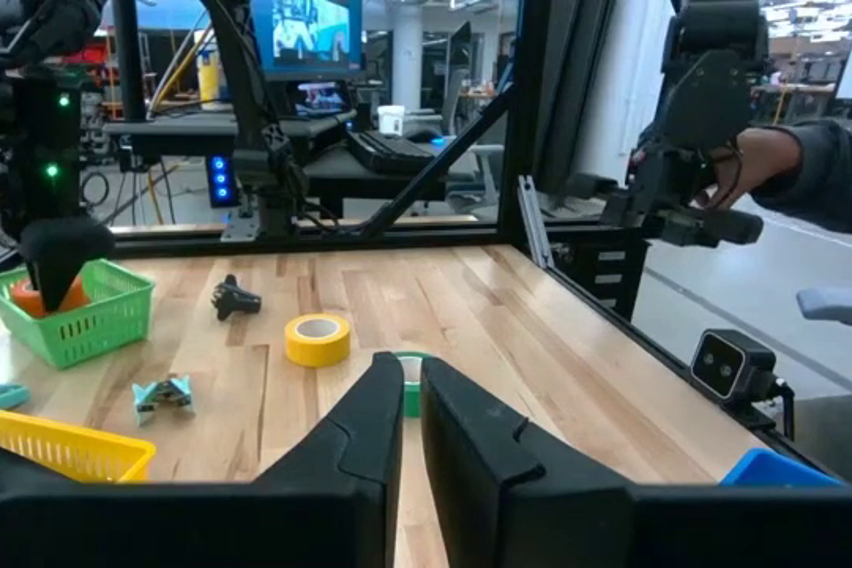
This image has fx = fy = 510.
Trimming one side off the image so that the part of the green basket at x=73, y=336 is cut out, which side goes, the right or left?
Answer: Left.
Would the centre of the photo get closer to the green basket at x=73, y=336 if the green basket at x=73, y=336 were nudged slightly rightward?
Answer: Yes.
